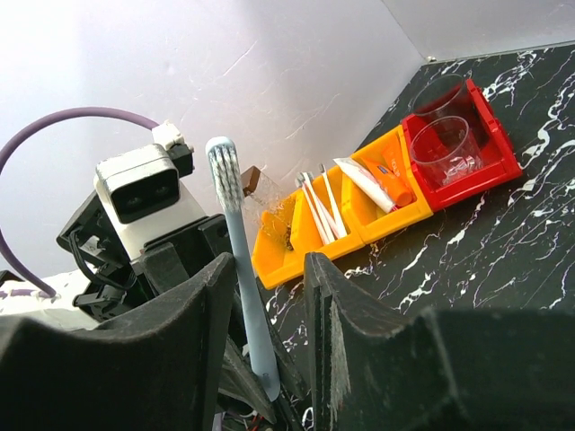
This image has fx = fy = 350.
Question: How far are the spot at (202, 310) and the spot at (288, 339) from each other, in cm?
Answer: Approximately 56.9 centimetres.

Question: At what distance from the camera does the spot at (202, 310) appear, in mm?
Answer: Approximately 87 millimetres.

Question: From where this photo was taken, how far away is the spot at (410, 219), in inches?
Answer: Approximately 20.8 inches.

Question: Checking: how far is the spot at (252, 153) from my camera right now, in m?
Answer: Approximately 0.777 metres.

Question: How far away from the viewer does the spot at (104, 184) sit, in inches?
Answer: Approximately 7.9 inches.

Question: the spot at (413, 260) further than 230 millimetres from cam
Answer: Yep.

